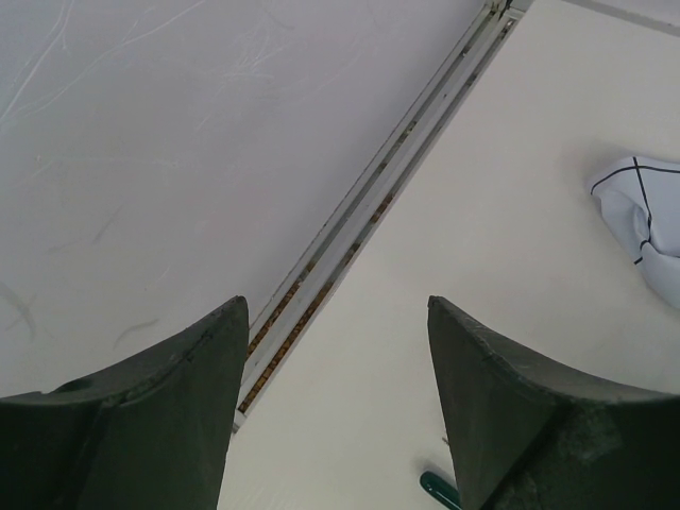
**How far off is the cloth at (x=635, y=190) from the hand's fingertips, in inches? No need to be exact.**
14 in

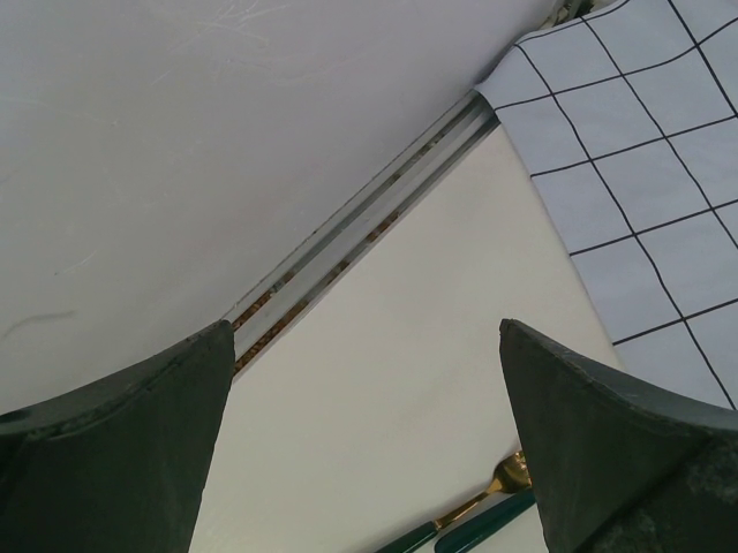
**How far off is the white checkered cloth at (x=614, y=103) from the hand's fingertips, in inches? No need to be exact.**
17 in

